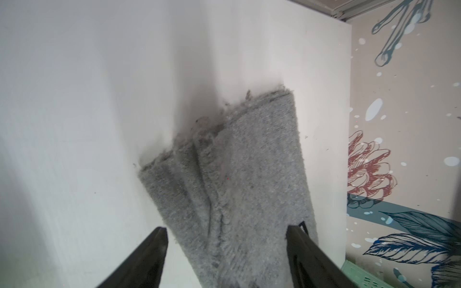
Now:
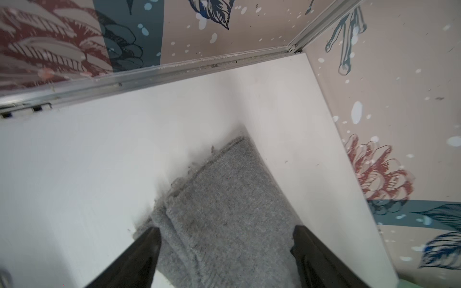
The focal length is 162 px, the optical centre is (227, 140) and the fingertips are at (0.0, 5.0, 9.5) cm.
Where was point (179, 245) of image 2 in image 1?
[203, 199]
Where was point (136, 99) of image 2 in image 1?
out of view
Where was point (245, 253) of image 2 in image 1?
[262, 221]
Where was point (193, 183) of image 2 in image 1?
[233, 127]
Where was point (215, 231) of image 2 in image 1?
[243, 192]
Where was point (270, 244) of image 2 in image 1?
[283, 217]
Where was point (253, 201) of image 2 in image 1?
[282, 169]
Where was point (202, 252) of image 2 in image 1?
[230, 214]
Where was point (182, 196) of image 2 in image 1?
[222, 139]
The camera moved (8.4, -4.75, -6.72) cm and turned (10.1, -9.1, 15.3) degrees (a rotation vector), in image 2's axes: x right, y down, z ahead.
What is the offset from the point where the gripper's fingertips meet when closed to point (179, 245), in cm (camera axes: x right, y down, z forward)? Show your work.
Same point in image 1: (203, 199)
Lens distortion: small
With the camera's turn undone = (203, 199) rotated by (-10.1, 9.1, -15.3) degrees = (249, 235)
Disparity in x = 249 - 179 = 70 px
Pixels from centre = 249 - 227 = 22 px
Depth = (focal length * move right - pixels from centre * move ahead) / disparity = (162 * 8.4 - 22 * (-6.72)) / 70 = (1360.8 - (-147.84)) / 70 = 1508.64 / 70 = 21.6 cm
Right of the camera ≈ -6.5 cm
Down from the camera ≈ 13.1 cm
From the fingertips = (right, down, depth) - fingertips = (-6.5, 13.1, 21.6) - (0.0, 5.0, 9.5) = (-6.5, 8.1, 12.1) cm
Would closing now pinch that exact spot? no
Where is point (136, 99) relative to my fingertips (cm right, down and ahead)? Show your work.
Same point in image 1: out of view, so can't triangulate
Depth ≈ 26.8 cm
Right of the camera ≈ -15.2 cm
Down from the camera ≈ -6.4 cm
From the fingertips = (right, down, depth) - fingertips = (-15.2, -6.4, 26.8) - (0.0, 5.0, 9.5) = (-15.2, -11.4, 17.3) cm
Would closing now pinch that exact spot? no
